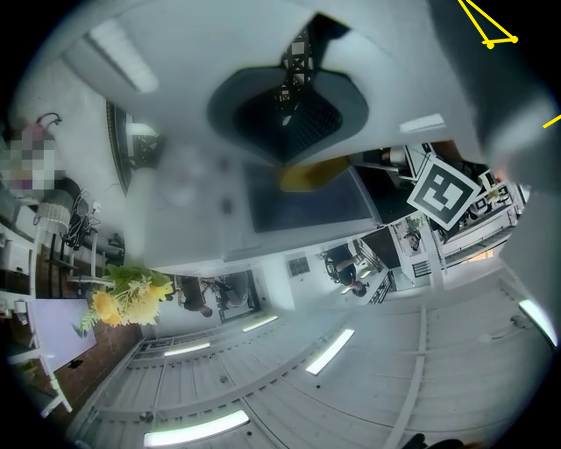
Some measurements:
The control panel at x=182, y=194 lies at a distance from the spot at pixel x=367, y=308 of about 4.50 meters.
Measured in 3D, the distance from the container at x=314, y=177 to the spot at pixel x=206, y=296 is 5.40 meters.
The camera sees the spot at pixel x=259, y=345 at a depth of 2.90 meters.
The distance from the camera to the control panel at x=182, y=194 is 0.11 meters.
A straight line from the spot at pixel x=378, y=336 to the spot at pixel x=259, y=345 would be 2.92 meters long.
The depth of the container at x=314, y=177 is 0.28 meters.
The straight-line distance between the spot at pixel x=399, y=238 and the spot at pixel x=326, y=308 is 3.73 meters.
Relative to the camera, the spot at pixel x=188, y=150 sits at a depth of 0.14 meters.
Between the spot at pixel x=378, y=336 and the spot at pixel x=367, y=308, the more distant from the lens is the spot at pixel x=367, y=308.
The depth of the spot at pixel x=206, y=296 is 4.13 meters.
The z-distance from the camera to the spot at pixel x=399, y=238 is 3.94 meters.
